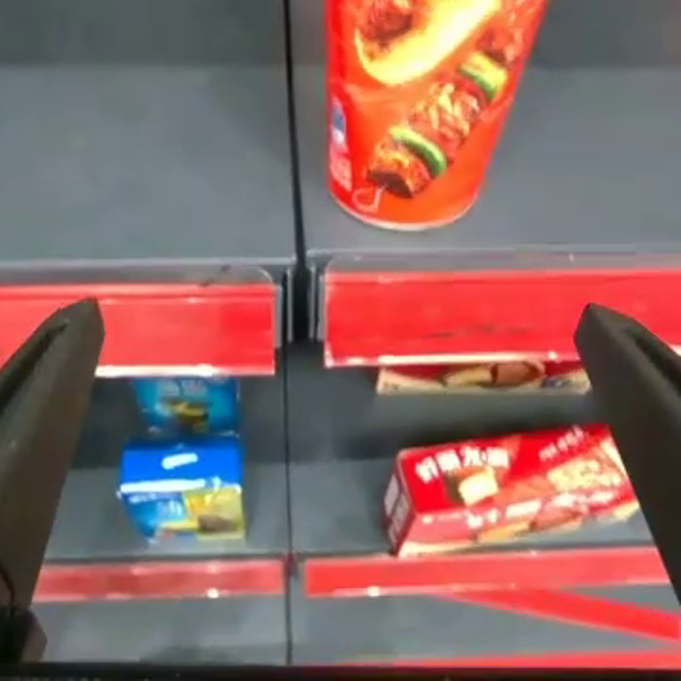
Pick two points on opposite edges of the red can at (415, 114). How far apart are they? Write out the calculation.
True span: about 6.0 cm
Endpoints: (331, 114), (506, 114)
Span in pixels = 506 - 331 = 175 px
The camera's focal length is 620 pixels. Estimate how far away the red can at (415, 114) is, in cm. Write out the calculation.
Distance = focal length * true span / span in pixels = 620 * 6.0 / 175 = 21.3 cm
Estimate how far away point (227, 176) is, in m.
0.267
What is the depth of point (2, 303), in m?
0.243
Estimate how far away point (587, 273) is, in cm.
24.2
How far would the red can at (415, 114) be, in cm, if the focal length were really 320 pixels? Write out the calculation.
Distance = focal length * true span / span in pixels = 320 * 6.0 / 175 = 11.0 cm
